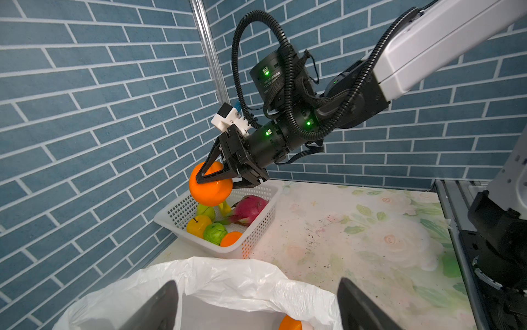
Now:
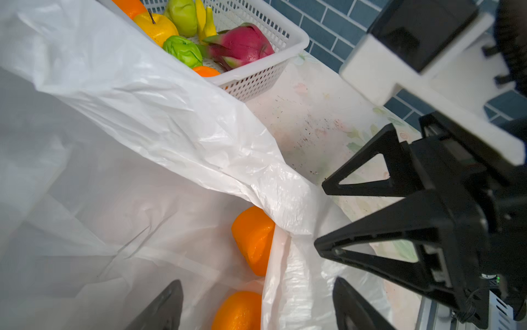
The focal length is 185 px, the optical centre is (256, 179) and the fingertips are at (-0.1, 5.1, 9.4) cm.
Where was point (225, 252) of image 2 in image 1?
out of view
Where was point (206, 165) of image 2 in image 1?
[244, 298]
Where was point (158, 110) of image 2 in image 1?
[219, 282]
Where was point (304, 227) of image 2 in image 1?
[309, 313]
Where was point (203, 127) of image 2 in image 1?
[238, 281]
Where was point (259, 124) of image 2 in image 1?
[264, 263]
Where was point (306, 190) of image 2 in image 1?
[302, 289]
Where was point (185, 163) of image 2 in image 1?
[235, 301]
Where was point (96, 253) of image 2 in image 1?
out of view
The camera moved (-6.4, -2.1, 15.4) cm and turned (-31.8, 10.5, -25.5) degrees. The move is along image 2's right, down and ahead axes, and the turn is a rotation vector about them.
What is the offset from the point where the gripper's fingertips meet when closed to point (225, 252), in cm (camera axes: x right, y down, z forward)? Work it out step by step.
Same point in image 1: out of view, so can't triangulate
Depth by eye ≈ 23.6 cm
Right of the camera ≈ -4.0 cm
Down from the camera ≈ 8.6 cm
Offset = (right, down, depth) − fingertips = (-4.0, 8.6, 23.6) − (-0.1, 5.1, 9.4) = (-3.9, 3.5, 14.2) cm
Between the fingers? no
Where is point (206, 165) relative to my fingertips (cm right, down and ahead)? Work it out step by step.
Same point in image 1: (244, 298)
Lens distortion: small, but non-square pixels can throw off triangulation
Depth by eye ≈ 12.7 cm
Right of the camera = (x − centre x) × depth / focal length = (206 − 256) × 12.7 / 185 = -3.4 cm
Down from the camera = (y − centre y) × depth / focal length = (165 − 179) × 12.7 / 185 = -1.0 cm
Offset = (right, down, depth) − fingertips = (-3.4, -1.0, 12.7) − (-0.1, 5.1, 9.4) = (-3.3, -6.1, 3.3) cm
Between the fingers? no
